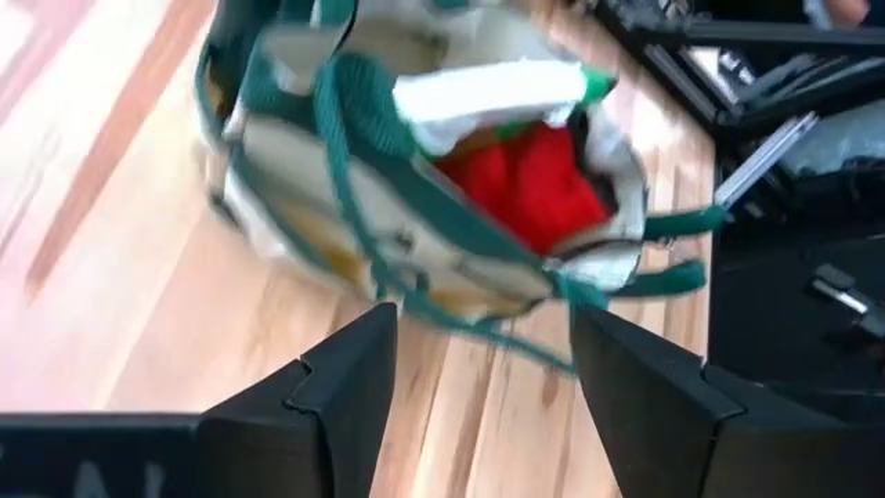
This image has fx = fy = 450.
The distance separating the bag at [419, 240] from the fingertips is 86 millimetres.
